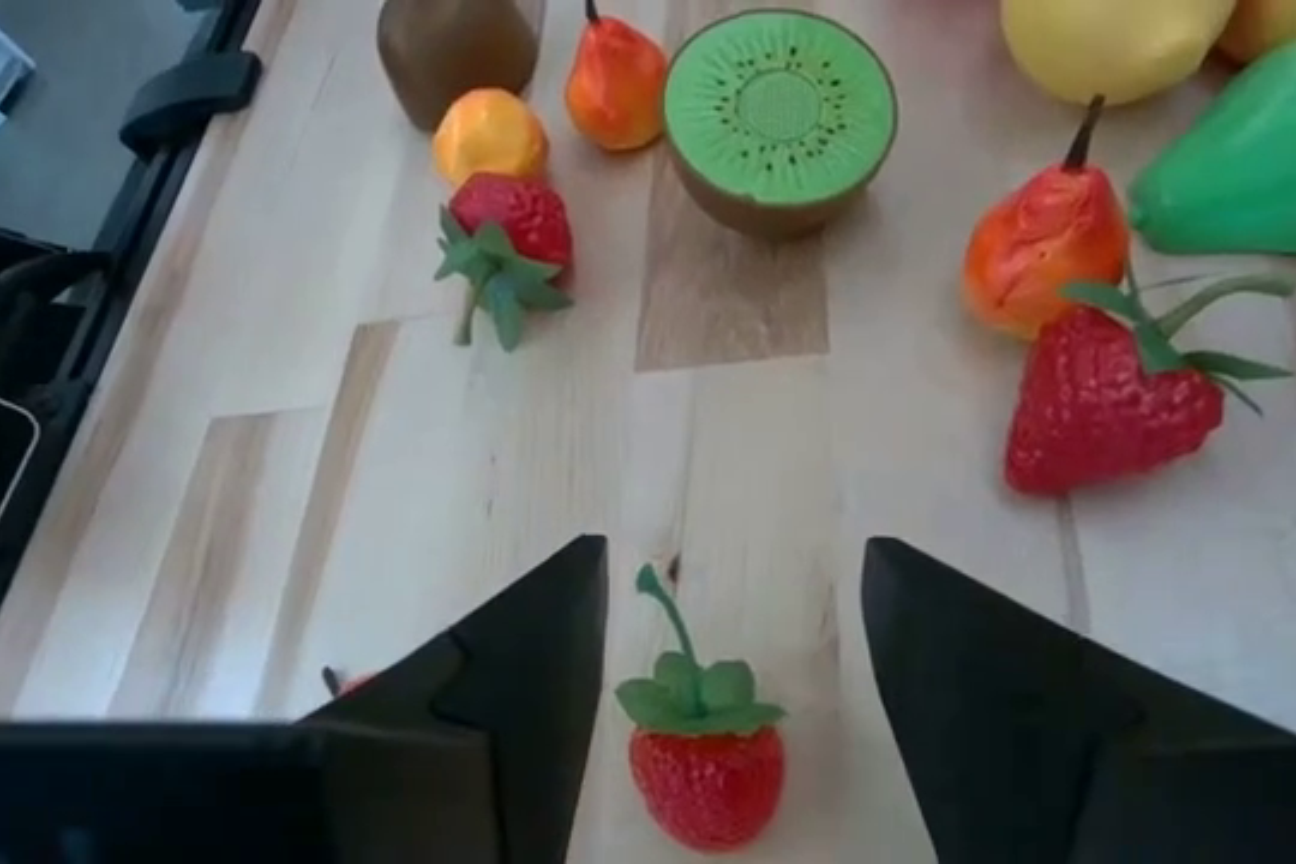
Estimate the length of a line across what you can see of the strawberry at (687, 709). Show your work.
True span ≈ 2.7 cm
Endpoints: (625, 709), (781, 709)
Span in pixels = 781 - 625 = 156 px
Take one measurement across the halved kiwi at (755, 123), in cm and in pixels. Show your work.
True span ≈ 4.9 cm
Endpoints: (666, 123), (896, 123)
Span in pixels = 896 - 666 = 230 px
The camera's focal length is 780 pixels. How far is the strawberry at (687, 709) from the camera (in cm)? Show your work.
Depth = focal length · true span / span in pixels = 780 · 2.7 / 156 = 13.5 cm
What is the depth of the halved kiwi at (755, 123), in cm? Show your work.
Depth = focal length · true span / span in pixels = 780 · 4.9 / 230 = 16.6 cm
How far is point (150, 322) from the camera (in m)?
0.254
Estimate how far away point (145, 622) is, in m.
0.199
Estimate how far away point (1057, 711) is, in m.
0.061
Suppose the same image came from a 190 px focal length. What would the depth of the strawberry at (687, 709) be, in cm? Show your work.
Depth = focal length · true span / span in pixels = 190 · 2.7 / 156 = 3.3 cm
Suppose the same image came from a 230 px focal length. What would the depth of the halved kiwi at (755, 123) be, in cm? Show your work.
Depth = focal length · true span / span in pixels = 230 · 4.9 / 230 = 4.9 cm
